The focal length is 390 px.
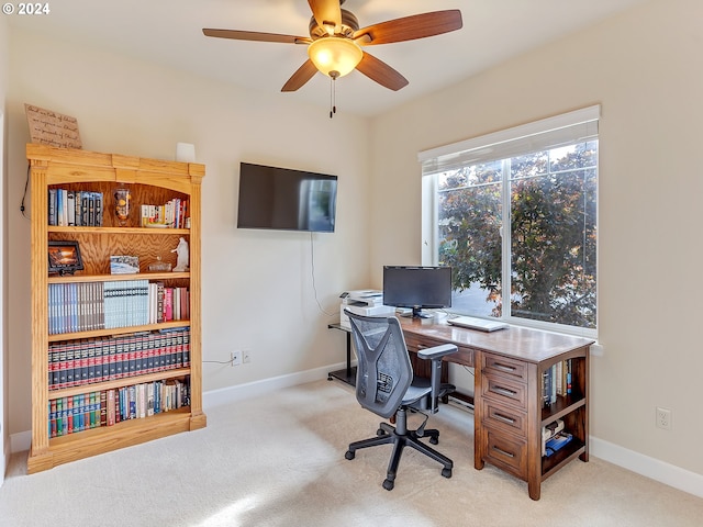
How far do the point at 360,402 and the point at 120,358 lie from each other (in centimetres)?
166

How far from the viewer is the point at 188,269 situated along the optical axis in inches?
114

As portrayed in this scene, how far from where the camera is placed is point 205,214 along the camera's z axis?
3143 mm

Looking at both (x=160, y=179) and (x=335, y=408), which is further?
(x=335, y=408)

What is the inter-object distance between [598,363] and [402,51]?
2.40 metres

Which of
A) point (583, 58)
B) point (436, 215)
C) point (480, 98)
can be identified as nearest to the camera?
point (583, 58)

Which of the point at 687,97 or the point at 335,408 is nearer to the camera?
the point at 687,97

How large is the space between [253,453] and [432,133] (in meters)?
2.86

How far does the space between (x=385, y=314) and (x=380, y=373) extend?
1174 millimetres

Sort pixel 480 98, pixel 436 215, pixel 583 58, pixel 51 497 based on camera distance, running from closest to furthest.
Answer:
pixel 51 497
pixel 583 58
pixel 480 98
pixel 436 215

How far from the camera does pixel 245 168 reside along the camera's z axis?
3.19 metres

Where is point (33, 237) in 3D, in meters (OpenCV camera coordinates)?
(-1.82, -0.15, 2.23)

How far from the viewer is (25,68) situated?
2.46 m

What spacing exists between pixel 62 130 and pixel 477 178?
2.98m

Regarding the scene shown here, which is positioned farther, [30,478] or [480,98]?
[480,98]

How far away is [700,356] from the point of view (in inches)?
79.9

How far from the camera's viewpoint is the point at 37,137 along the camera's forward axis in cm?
235

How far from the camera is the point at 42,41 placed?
2.50m

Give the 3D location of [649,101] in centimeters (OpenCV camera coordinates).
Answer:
(167, -90, 218)

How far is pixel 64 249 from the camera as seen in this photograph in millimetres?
2480

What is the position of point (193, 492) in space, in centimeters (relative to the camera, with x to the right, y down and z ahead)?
(-84, 121, 207)

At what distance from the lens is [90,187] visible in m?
2.67

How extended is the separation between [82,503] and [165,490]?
1.24 ft
